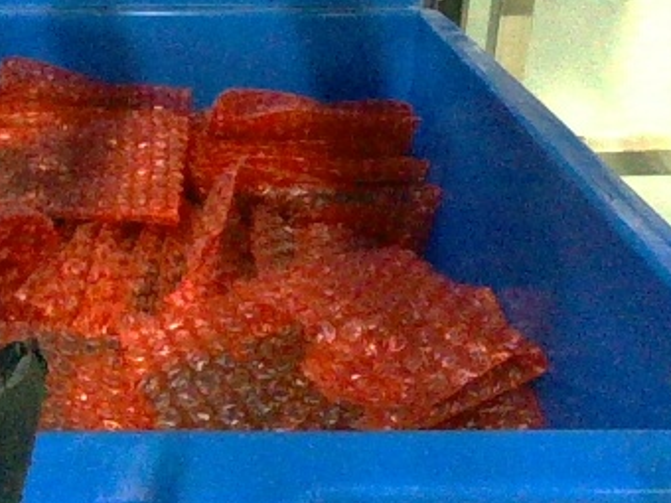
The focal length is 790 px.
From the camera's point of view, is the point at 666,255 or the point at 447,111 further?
the point at 447,111

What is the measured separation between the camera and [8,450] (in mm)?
89

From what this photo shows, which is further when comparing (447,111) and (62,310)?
(447,111)

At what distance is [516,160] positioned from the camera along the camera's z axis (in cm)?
36.1

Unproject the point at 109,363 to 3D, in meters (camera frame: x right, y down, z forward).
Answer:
(-0.091, 0.045, 0.318)

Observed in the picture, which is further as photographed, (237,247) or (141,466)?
(237,247)

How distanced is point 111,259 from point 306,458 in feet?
0.877

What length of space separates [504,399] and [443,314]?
4.0 cm

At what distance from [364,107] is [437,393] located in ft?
0.871

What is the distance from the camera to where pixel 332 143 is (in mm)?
509

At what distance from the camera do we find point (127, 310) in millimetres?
367

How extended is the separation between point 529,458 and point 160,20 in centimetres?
48.2

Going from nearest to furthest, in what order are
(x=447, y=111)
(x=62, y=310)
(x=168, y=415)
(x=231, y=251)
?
(x=168, y=415) < (x=62, y=310) < (x=231, y=251) < (x=447, y=111)

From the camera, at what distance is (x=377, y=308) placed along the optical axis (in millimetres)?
323

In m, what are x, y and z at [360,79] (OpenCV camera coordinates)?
(0.018, -0.131, 0.597)

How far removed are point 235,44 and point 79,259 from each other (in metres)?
0.253

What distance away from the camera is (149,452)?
153mm

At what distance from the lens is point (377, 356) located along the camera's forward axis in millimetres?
304

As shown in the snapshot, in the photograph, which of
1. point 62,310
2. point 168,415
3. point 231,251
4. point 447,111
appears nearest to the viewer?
point 168,415

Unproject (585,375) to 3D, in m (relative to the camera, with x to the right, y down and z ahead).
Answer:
(0.086, 0.043, 0.287)

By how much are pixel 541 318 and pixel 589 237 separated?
0.056 m

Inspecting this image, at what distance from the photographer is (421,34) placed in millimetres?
557

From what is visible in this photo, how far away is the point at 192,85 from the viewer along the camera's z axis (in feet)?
1.907
